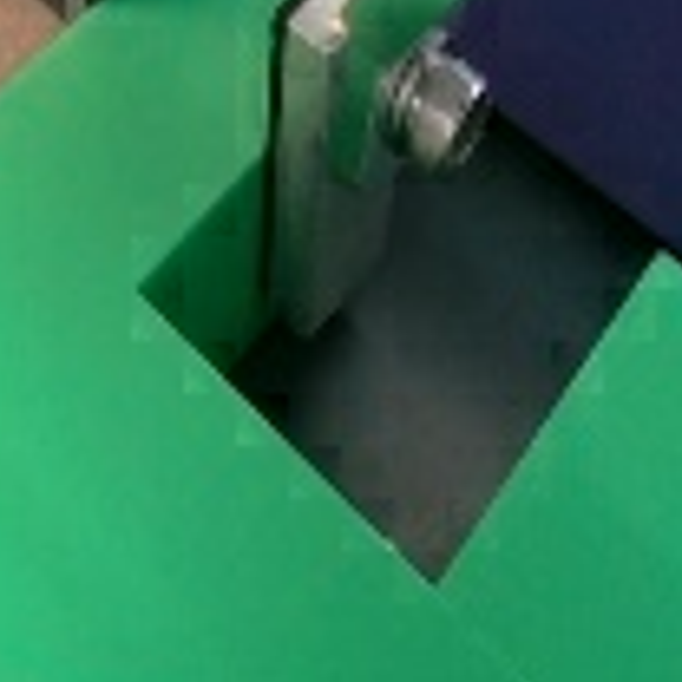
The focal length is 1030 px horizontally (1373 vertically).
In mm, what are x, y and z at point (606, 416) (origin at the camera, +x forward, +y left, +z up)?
(122, -29, -6)

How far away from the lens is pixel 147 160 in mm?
131

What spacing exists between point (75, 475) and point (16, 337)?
0.63 inches

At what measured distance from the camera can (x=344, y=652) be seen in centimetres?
10.4

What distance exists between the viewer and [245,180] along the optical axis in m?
0.133

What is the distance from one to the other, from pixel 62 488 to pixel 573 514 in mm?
55

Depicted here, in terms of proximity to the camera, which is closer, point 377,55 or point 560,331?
point 377,55

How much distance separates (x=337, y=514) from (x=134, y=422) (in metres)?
0.024

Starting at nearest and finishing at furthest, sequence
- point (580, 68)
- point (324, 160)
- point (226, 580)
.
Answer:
point (226, 580), point (324, 160), point (580, 68)

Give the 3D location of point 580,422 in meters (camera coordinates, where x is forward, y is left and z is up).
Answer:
(0.121, -0.026, -0.007)

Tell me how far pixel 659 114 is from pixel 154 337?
8.0 centimetres

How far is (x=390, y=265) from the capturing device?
6.37 inches

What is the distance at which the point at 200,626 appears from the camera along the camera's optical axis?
10.2cm

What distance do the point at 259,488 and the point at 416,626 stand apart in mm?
20

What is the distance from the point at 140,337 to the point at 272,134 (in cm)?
3.0

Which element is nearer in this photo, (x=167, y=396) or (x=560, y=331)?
(x=167, y=396)

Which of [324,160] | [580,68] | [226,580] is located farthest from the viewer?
[580,68]

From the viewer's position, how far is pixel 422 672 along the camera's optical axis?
0.104 meters

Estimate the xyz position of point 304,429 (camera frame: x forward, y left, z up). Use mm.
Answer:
(146, 5, -9)

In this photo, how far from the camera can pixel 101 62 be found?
139 millimetres

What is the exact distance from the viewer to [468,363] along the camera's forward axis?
6.11 inches

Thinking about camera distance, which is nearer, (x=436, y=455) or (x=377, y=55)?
(x=377, y=55)

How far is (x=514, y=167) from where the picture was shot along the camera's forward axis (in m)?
0.175
